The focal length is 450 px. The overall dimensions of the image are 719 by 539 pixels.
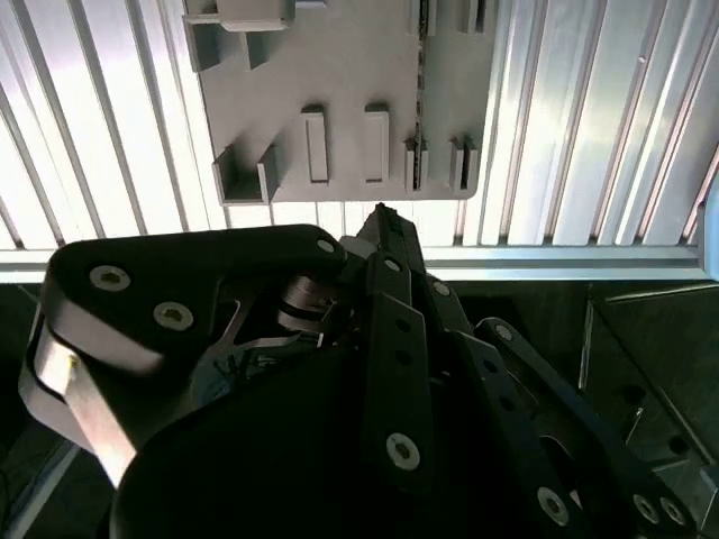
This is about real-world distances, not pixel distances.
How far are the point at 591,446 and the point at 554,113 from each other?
0.300 m

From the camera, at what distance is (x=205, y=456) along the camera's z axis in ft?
0.198

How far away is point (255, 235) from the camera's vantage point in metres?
0.108

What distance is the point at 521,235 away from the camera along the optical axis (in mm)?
388

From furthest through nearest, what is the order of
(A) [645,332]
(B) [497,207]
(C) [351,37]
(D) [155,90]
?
(A) [645,332] > (B) [497,207] > (D) [155,90] > (C) [351,37]

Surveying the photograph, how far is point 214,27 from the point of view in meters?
0.297

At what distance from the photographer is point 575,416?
102 mm

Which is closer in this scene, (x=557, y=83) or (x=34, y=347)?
(x=34, y=347)

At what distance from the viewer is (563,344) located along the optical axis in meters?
1.455

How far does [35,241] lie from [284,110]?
0.880 feet

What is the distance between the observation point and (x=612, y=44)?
1.010ft

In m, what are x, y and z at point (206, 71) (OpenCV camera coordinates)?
(-0.109, -0.140, 0.317)

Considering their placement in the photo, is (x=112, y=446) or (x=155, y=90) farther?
(x=155, y=90)

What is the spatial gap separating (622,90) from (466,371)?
32.4cm

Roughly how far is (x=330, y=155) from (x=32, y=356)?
0.284 meters

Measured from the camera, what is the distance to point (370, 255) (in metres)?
0.128

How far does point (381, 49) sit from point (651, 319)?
1.301 m

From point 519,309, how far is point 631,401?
1.801 ft

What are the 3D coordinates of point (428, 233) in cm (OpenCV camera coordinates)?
(6.1, -2.9, 38.9)

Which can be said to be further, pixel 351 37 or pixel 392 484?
pixel 351 37

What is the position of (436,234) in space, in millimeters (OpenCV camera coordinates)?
(68, -28, 390)

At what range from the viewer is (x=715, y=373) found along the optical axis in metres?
1.366

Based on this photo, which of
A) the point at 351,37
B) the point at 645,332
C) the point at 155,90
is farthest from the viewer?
the point at 645,332
